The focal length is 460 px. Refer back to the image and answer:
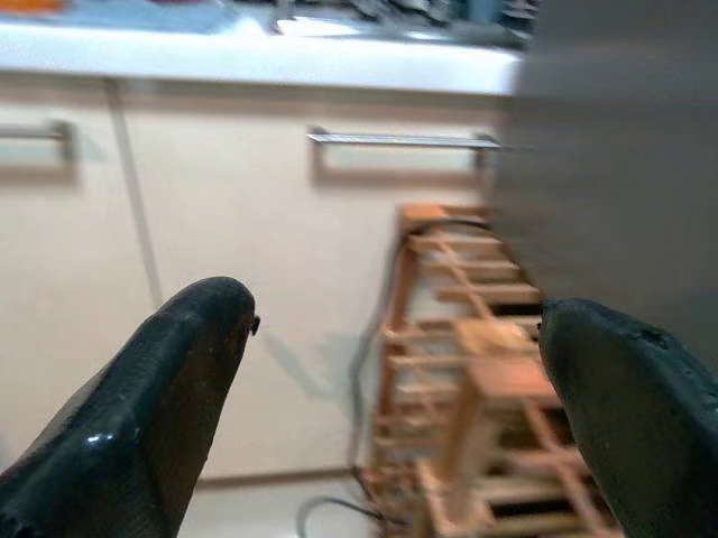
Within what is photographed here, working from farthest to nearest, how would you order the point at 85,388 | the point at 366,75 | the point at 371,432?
the point at 371,432 > the point at 366,75 > the point at 85,388

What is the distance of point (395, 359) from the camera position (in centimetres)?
58.6

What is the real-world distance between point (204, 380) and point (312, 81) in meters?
0.402

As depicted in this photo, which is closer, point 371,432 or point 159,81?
point 159,81

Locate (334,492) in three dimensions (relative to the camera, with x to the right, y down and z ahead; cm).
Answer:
(-4.4, 43.2, 85.7)

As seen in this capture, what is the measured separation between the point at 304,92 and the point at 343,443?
0.592m

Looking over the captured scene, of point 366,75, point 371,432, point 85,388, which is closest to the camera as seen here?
point 85,388

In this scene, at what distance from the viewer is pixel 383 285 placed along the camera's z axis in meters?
0.570

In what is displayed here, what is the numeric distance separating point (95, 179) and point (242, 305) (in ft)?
1.490

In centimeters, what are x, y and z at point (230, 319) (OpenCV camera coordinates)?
(-2.6, 1.1, 9.1)

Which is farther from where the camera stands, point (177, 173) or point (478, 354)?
point (177, 173)

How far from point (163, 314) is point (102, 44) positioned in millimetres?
424

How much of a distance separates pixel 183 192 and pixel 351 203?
0.595 ft

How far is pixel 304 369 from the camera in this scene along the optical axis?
2.141 ft

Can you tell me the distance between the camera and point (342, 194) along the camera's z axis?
50.1 cm

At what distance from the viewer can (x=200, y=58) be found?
1.345ft

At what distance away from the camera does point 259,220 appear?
508 mm

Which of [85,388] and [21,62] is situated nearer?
[85,388]

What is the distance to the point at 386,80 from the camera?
435 mm

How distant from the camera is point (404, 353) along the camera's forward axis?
0.611 metres

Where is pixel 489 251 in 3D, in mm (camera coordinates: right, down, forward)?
(140, -14, 482)

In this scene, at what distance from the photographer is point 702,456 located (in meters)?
0.060

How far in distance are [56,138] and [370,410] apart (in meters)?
0.565
